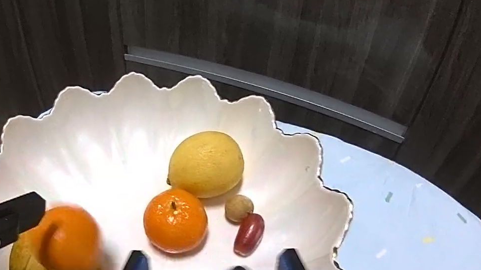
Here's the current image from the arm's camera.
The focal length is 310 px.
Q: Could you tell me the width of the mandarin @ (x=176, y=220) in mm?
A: Approx. 45 millimetres
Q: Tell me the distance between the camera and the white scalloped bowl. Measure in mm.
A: Approx. 276 millimetres
